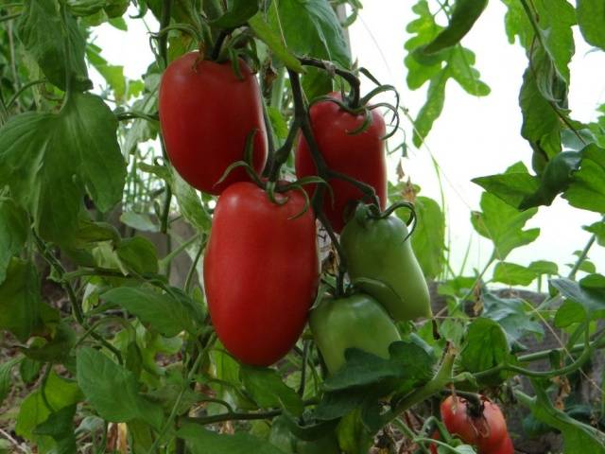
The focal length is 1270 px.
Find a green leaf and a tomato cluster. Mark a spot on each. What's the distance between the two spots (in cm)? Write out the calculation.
Green leaf: pixel (383, 370), depth ≈ 64.7 cm
Tomato cluster: pixel (285, 219), depth ≈ 66.0 cm
Offset in the image plane ≈ 9.1 cm
Depth offset = 66.0 - 64.7 = 1.3 cm
Straight-line distance = √(offset in the image plane² + depth offset²) = √(9.1² + 1.3²) = 9.2 cm
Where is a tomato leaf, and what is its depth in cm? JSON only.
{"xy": [154, 309], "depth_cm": 68.8}
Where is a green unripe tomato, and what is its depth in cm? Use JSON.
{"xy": [386, 264], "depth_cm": 68.0}
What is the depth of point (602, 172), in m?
0.669
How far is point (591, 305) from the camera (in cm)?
72.1
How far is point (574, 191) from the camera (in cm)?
68.8
